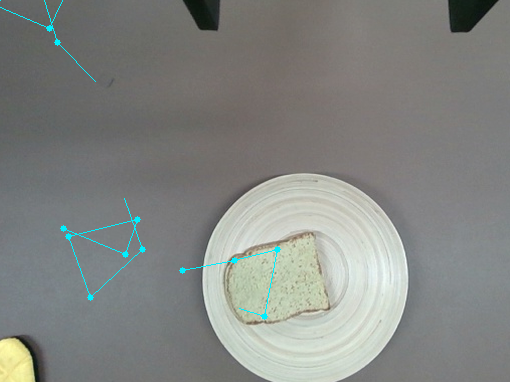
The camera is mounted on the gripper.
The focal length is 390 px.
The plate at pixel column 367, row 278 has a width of 30 cm.
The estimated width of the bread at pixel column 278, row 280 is 15 cm.
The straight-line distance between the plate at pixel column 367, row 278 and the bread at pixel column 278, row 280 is 14 cm.
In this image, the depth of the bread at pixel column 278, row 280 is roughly 58 cm.
